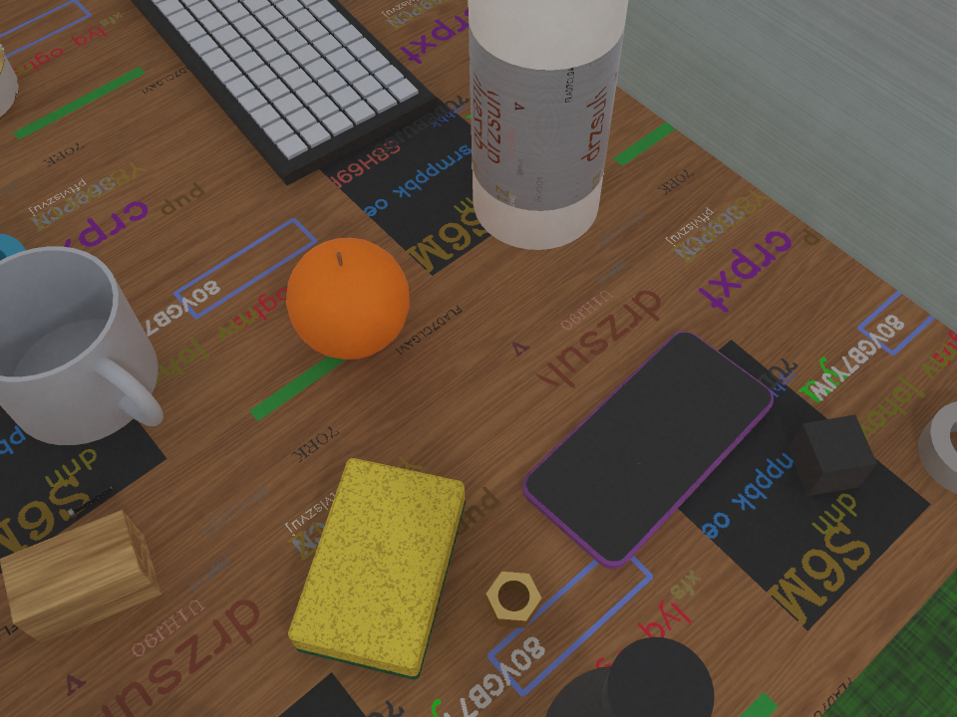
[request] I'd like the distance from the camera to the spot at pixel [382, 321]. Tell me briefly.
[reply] About 0.558 metres.
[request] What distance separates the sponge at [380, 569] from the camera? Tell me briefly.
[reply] About 0.501 metres from the camera.
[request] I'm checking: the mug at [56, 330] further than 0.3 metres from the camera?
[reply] Yes
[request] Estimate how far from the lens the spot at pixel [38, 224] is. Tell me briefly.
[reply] Roughly 0.663 metres from the viewpoint.
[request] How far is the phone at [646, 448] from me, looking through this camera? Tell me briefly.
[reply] The depth is 0.557 metres.
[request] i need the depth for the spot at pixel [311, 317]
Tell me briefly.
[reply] 0.554 metres, roughly.
